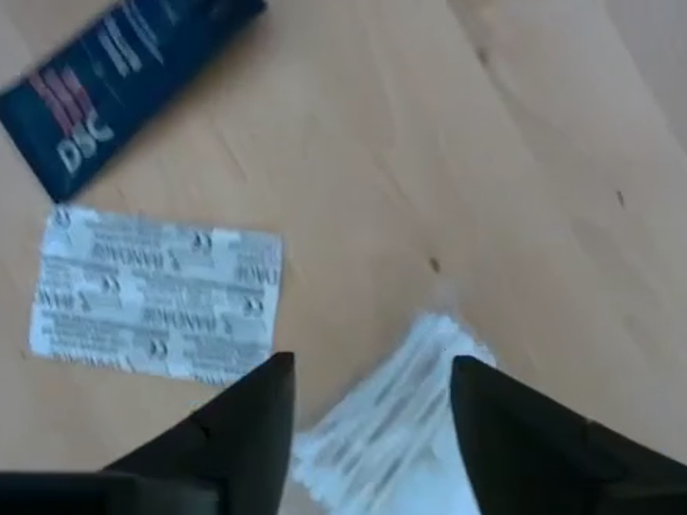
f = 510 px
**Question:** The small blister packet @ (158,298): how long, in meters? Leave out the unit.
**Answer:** 0.089

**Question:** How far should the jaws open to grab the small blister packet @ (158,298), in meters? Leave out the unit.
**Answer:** 0.055

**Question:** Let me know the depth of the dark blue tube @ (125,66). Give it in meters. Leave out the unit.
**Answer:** 0.165

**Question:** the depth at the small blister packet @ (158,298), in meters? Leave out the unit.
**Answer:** 0.185

